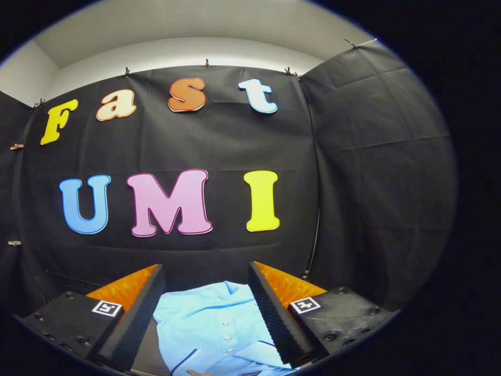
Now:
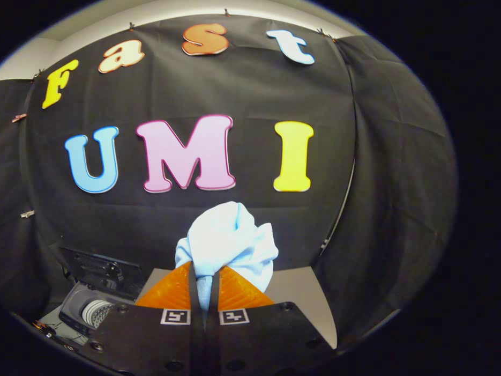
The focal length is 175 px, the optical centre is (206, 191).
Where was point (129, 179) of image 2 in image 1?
[118, 224]
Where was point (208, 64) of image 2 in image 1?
[188, 120]
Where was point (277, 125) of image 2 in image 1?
[246, 175]
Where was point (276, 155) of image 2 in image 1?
[247, 201]
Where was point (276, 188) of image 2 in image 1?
[248, 229]
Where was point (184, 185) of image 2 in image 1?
[167, 231]
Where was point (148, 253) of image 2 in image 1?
hidden
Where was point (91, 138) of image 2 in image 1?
[85, 183]
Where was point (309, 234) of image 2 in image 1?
[287, 268]
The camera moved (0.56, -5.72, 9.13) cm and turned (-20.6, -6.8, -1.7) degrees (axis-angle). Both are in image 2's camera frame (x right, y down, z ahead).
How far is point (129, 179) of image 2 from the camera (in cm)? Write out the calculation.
Match in image 1: (118, 224)
Lens distortion: too large to triangulate
Estimated depth: about 67.9 cm
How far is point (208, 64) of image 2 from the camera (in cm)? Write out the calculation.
Match in image 1: (188, 120)
Lens distortion: too large to triangulate
Estimated depth: about 50.2 cm
